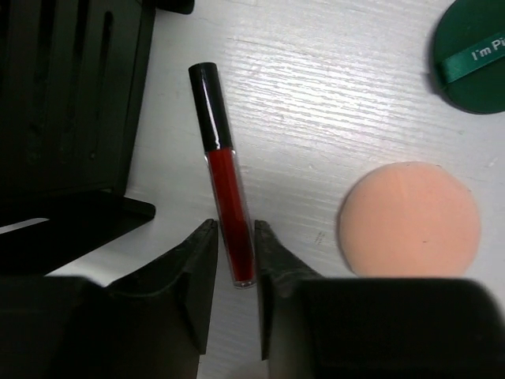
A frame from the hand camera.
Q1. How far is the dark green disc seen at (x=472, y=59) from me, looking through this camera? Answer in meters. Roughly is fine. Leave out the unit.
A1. 0.12

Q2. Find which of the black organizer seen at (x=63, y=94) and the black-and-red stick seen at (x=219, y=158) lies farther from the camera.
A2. black-and-red stick

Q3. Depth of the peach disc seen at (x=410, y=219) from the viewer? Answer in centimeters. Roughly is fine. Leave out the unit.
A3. 14

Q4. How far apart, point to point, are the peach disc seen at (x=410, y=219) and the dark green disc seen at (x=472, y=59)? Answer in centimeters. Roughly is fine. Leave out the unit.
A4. 7

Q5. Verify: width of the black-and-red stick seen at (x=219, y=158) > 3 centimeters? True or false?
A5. False.

